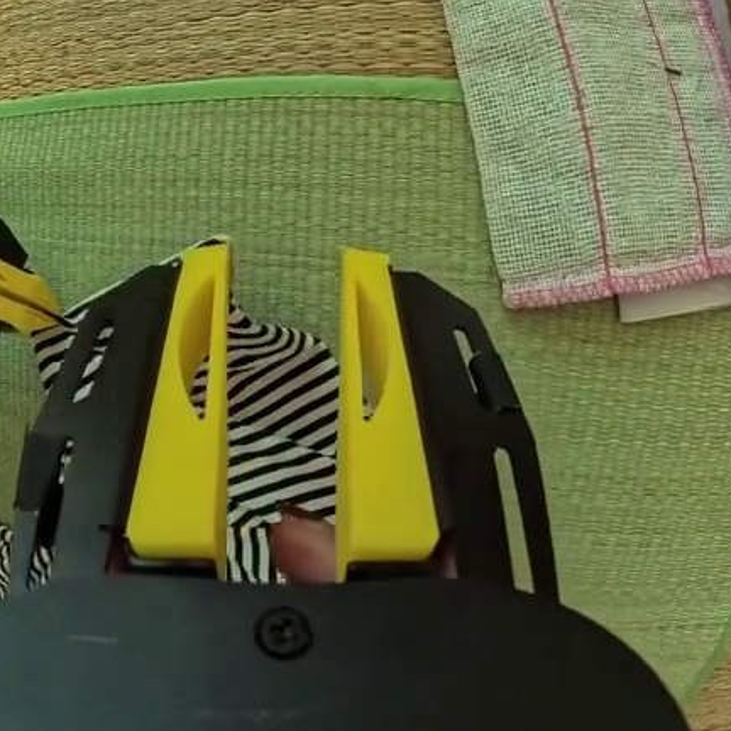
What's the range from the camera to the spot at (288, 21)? 27.6cm
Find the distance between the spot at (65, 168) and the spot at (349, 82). 24.7cm
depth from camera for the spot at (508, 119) 26.8cm
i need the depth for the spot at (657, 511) 32.3cm
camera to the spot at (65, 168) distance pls 31.4cm
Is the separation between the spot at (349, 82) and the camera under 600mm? yes
